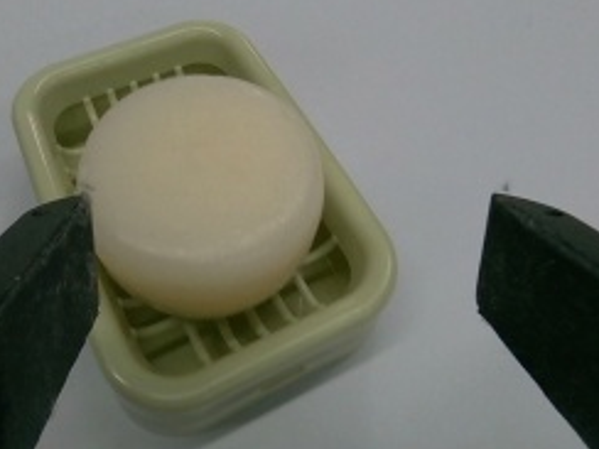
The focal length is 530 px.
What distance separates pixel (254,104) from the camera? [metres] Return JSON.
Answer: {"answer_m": 0.149}
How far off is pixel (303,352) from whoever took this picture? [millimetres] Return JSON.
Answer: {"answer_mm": 137}
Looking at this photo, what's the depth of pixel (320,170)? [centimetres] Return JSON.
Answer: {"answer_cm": 14.8}
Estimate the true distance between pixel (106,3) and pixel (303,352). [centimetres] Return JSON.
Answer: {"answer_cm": 18.4}
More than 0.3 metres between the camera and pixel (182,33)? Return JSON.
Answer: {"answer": false}
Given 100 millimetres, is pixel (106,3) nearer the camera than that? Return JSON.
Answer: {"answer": false}
